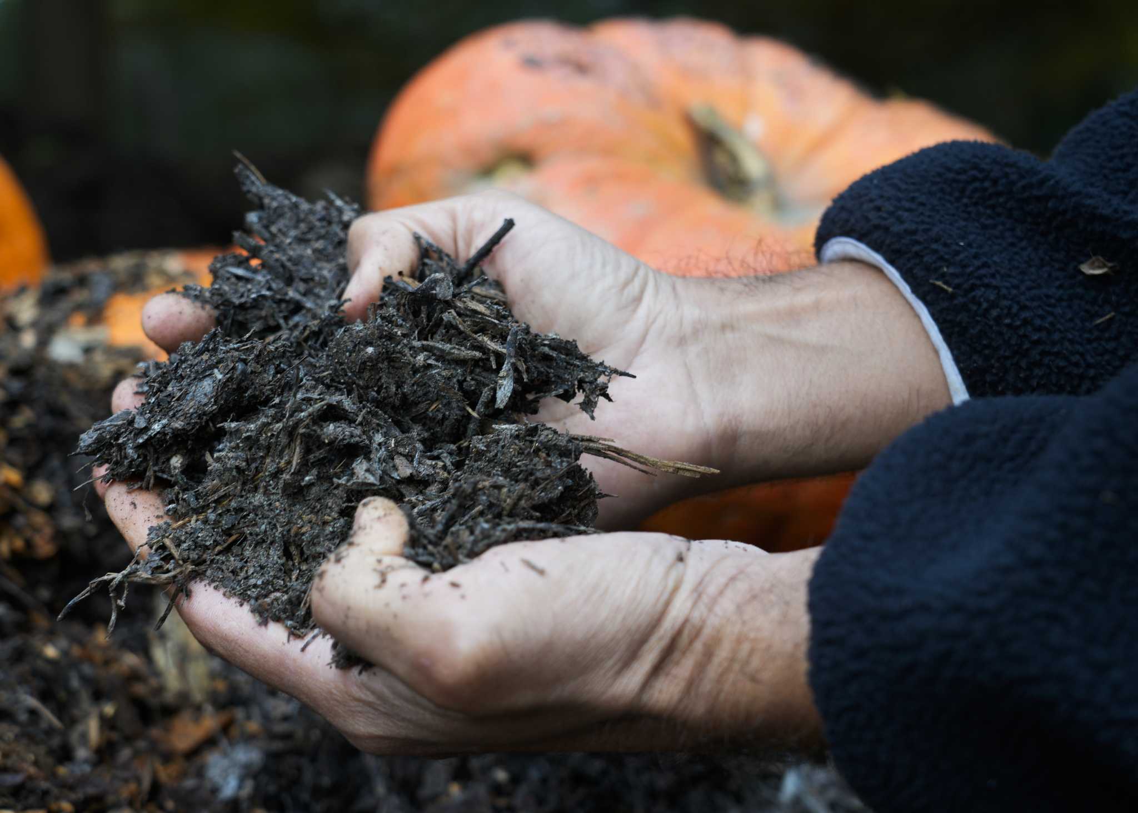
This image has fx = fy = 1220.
the orange pumpkin seen at (x=659, y=170) real width - 317 millimeters.
the soil clump width across - 161 millimeters.
camera depth of the soil clump - 357 millimeters.
